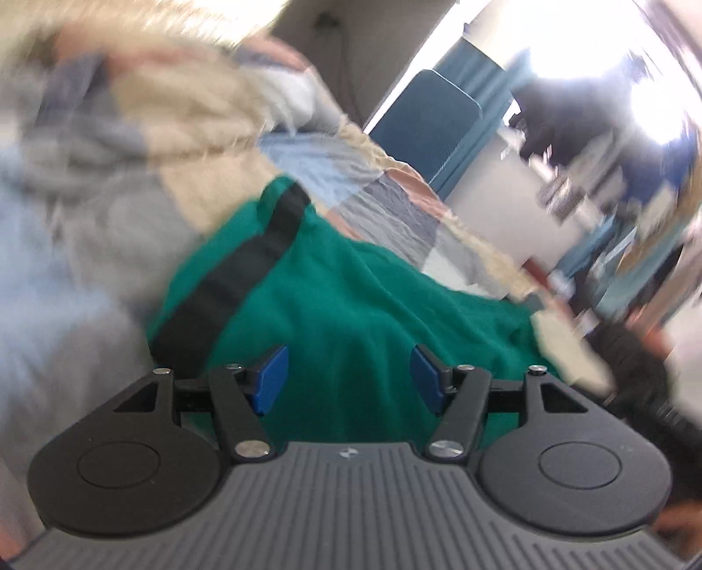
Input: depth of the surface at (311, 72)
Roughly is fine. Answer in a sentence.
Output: I'd estimate 30 inches.
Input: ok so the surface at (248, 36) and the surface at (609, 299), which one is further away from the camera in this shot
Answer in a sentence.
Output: That's the surface at (609, 299).
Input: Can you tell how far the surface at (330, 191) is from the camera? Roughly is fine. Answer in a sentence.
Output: That's 23 inches.
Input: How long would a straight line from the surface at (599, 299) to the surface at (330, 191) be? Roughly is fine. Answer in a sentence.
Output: The distance is about 77 inches.
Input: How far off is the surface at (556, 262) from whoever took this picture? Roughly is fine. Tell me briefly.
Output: 96 inches from the camera.
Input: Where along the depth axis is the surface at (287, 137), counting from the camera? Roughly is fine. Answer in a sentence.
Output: Its depth is about 24 inches.
